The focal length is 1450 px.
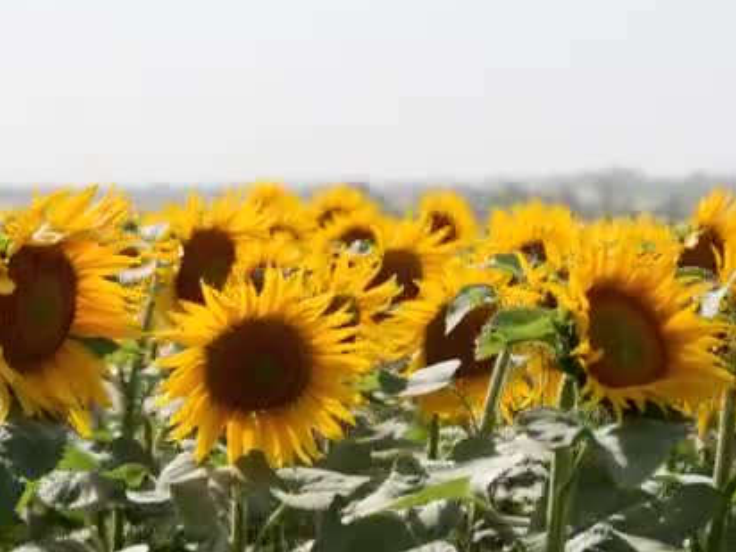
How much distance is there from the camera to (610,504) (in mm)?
3059

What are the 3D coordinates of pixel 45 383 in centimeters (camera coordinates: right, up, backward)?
(-63, -21, -281)

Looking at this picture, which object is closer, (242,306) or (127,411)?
(242,306)

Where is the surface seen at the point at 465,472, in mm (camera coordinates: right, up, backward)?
(178, -360, -2659)

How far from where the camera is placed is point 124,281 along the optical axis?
120 inches

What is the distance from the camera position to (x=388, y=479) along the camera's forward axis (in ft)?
10.00

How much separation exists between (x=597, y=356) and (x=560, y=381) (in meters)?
0.46

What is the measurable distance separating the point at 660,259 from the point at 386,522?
0.91m

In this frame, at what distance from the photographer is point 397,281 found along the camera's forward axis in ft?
17.5

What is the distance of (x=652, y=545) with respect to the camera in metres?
2.89

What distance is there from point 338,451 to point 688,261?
5.52 feet

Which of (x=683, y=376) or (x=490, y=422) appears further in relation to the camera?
(x=490, y=422)

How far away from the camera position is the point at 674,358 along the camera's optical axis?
2738 mm

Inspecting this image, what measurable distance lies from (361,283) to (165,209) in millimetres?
1418

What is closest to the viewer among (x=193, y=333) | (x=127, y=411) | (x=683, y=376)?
(x=683, y=376)

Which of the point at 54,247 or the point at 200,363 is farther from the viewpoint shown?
the point at 200,363

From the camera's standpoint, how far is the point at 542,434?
101 inches

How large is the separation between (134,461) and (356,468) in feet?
2.27

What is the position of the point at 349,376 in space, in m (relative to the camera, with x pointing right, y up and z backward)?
(-0.05, -0.24, -3.48)

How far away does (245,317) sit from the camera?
3.47m

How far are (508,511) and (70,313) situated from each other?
182 centimetres

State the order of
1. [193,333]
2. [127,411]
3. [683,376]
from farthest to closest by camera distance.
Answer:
[127,411] → [193,333] → [683,376]

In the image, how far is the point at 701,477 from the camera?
10.6ft
